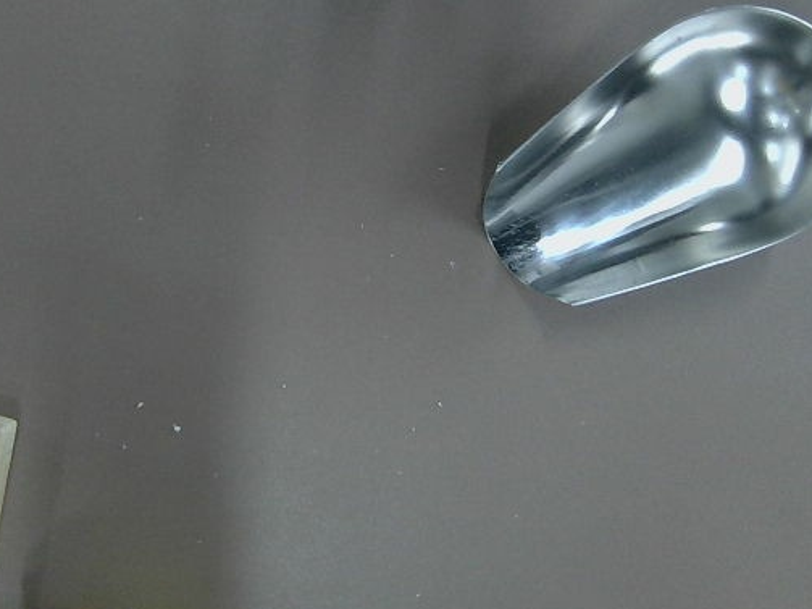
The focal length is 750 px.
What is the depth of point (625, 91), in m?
0.307
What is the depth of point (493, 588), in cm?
33.3
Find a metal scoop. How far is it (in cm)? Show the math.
Location: (688, 163)
Edge pixels: (631, 55), (701, 267)
Size in pixels = √((701 − 631)² + (267 − 55)²) = 223 px
Actual size ≈ 9.3 cm
Distance = focal length × actual size ÷ size in pixels = 750 × 9.3 ÷ 223 = 31.3 cm
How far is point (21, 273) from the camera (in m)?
0.330
